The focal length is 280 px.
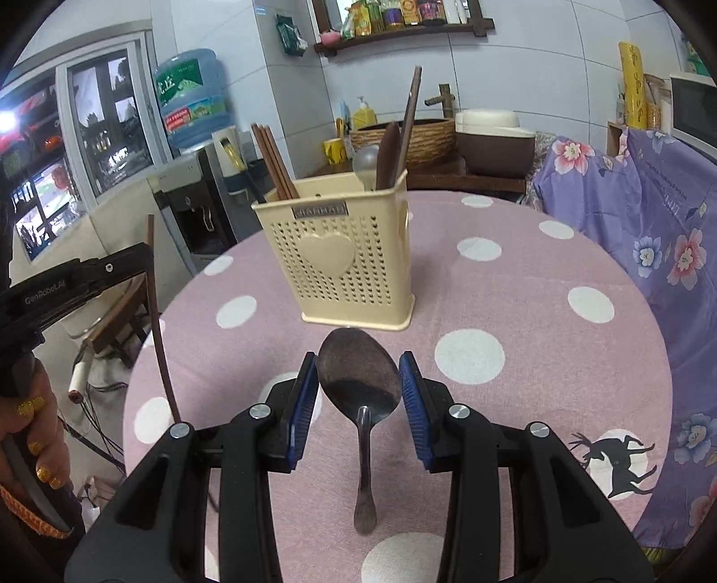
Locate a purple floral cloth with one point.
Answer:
[663, 233]

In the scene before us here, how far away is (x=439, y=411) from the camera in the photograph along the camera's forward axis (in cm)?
8.1

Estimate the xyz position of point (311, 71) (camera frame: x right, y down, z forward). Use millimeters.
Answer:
(-209, -953, 919)

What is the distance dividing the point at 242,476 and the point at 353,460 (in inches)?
6.65

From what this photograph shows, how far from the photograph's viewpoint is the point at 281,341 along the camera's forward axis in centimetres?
31.5

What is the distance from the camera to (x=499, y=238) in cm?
40.5

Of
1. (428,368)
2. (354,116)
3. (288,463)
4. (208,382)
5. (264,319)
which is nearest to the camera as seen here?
(288,463)

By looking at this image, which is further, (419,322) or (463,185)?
(463,185)

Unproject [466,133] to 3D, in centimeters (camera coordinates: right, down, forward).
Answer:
(28.4, -41.2, 60.7)

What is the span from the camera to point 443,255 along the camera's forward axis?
393 millimetres

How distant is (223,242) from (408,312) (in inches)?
34.75

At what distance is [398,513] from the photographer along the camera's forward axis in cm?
14.9

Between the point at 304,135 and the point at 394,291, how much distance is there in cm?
97.7

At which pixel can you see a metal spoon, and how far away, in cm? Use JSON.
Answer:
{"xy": [361, 372], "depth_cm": 11.1}

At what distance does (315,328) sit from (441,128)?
0.73 meters

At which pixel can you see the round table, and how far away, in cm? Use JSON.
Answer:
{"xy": [538, 359], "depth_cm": 22.3}

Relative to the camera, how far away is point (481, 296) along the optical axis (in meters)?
0.31

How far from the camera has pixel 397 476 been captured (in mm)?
173

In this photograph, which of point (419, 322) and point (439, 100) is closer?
point (419, 322)

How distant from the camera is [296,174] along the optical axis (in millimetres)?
980
